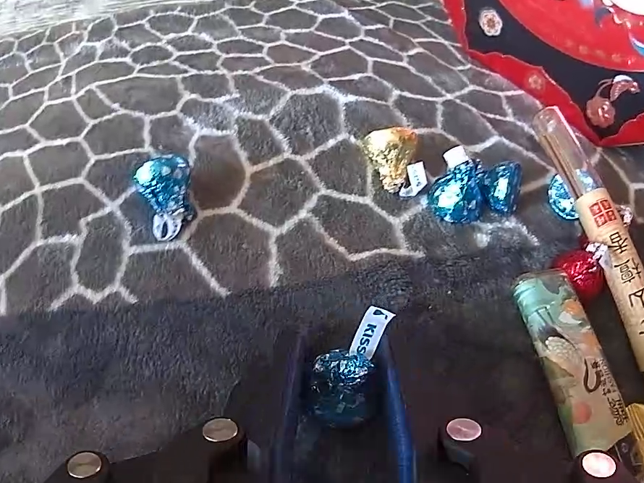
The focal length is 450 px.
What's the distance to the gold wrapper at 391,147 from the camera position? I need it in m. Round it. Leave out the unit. 0.17
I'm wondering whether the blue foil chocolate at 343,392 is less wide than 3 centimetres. yes
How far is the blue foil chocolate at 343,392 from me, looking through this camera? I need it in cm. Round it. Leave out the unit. 10
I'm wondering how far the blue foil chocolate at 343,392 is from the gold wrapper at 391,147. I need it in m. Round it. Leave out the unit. 0.10
